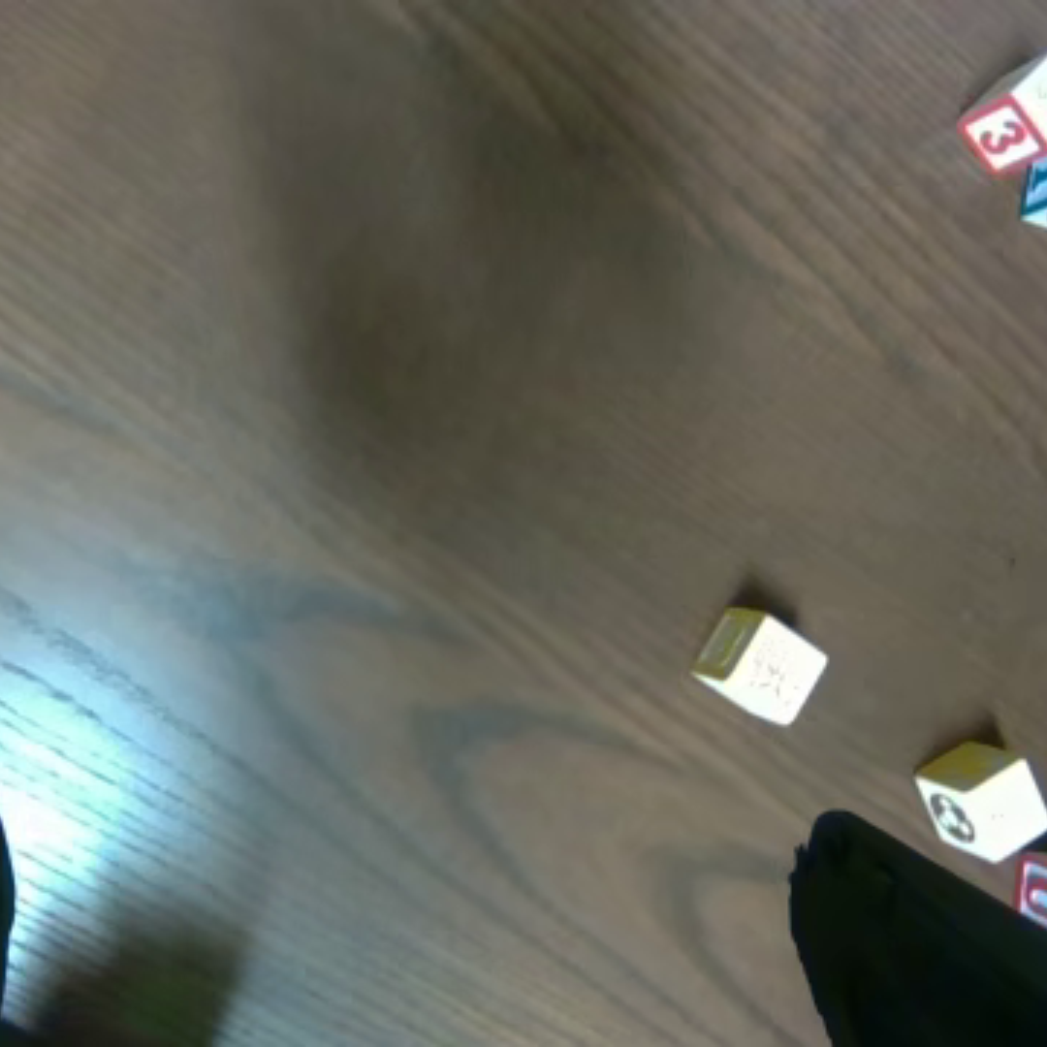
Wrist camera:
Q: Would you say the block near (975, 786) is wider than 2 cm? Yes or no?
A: Yes.
